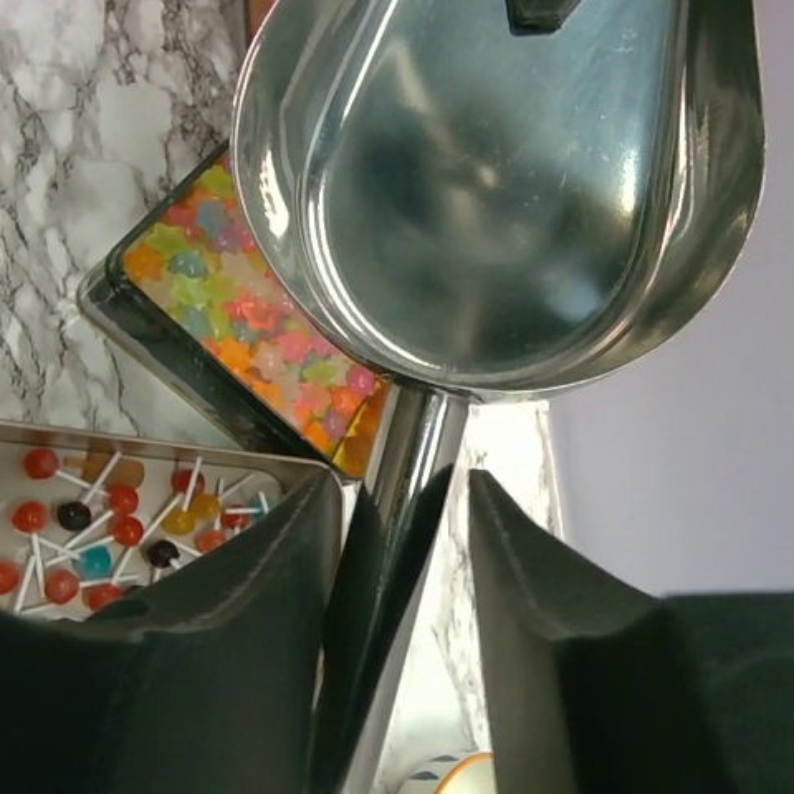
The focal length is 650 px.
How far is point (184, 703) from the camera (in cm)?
5.6
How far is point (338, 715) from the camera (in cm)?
12.5
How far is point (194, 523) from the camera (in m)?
0.332
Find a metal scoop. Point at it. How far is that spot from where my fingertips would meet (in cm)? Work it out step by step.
Where the fingertips would meet: at (399, 486), depth ~ 14.9 cm
Metal scoop: at (500, 197), depth ~ 17.1 cm
Ahead = object depth - fingertip depth = 17.1 - 14.9 = 2.2 cm
Right of the fingertips ~ 2.6 cm
Down from the fingertips ~ -7.3 cm
Distance = sqrt(ahead**2 + right**2 + down**2) = sqrt(2.2**2 + 2.6**2 + (-7.3)**2) = 8.1 cm
